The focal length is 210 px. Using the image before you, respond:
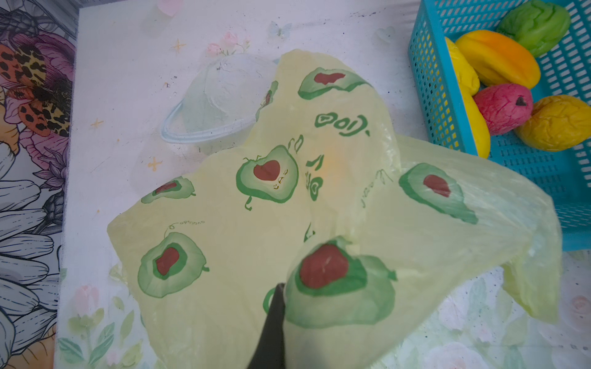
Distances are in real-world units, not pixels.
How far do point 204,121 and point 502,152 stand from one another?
0.49 meters

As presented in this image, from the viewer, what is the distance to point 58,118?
0.41 meters

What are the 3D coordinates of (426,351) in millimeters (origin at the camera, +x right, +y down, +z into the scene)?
(190, 223, 283)

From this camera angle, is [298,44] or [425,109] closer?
[425,109]

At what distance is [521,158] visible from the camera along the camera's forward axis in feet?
1.06

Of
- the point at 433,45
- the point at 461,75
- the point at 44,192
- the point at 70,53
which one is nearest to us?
the point at 433,45

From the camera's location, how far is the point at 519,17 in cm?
31.3

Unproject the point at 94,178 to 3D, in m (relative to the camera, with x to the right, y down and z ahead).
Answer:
(-0.329, 0.002, 0.354)

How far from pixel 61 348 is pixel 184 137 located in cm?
34.2

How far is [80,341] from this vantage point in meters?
0.31

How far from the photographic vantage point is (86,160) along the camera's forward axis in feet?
1.18

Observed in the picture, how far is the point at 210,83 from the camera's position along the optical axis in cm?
37.8

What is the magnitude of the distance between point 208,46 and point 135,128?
0.20 meters

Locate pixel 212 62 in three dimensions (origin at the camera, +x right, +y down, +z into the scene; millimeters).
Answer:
(-139, -200, 386)

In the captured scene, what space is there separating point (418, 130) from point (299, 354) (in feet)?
1.22

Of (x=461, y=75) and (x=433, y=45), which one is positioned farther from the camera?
(x=461, y=75)

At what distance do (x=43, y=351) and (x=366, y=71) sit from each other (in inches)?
26.76

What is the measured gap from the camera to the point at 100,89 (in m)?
0.39

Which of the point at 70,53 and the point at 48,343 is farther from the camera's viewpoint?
the point at 70,53

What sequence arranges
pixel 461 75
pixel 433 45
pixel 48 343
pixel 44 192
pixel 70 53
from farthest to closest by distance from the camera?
1. pixel 70 53
2. pixel 44 192
3. pixel 48 343
4. pixel 461 75
5. pixel 433 45

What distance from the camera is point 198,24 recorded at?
1.327 ft

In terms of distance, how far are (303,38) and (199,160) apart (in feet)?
0.93

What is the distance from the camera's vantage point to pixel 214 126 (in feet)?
1.18
